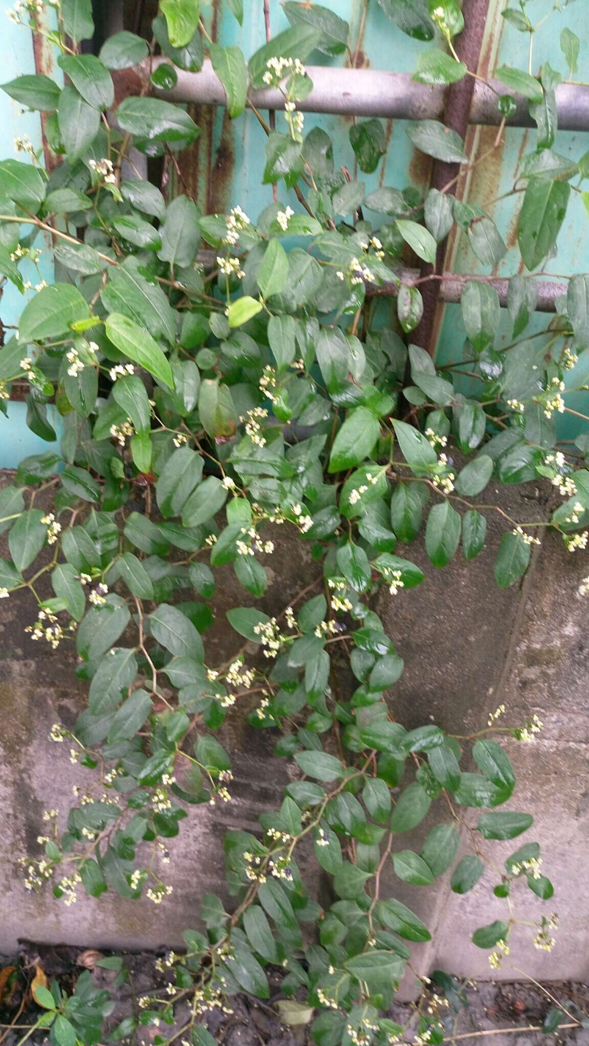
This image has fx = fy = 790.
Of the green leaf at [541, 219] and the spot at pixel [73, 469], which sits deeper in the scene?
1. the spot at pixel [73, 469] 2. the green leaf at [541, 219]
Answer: 1. the spot at pixel [73, 469]
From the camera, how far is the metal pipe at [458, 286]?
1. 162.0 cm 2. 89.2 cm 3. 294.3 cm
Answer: 2. 89.2 cm
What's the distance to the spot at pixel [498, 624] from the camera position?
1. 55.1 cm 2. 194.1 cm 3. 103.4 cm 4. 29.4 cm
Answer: 3. 103.4 cm
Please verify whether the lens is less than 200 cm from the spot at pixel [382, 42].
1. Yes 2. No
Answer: 1. Yes
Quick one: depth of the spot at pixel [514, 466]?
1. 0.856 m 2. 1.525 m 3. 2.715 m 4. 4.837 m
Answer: 1. 0.856 m
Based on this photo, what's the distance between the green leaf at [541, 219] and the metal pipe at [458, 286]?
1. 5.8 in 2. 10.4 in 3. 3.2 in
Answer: 1. 5.8 in
